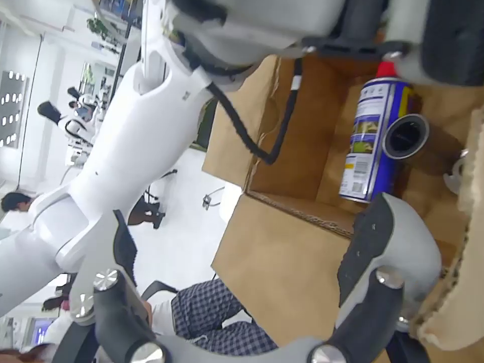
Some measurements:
* **width across the dark cylinder:** 4.6 cm
* **viewer distance to the blue spray can:** 28.8 cm
* **the dark cylinder at [405, 134]–the blue spray can at [378, 138] distance:** 3.2 cm
* **the dark cylinder overall length:** 8.6 cm
* **depth at the dark cylinder:** 26.2 cm
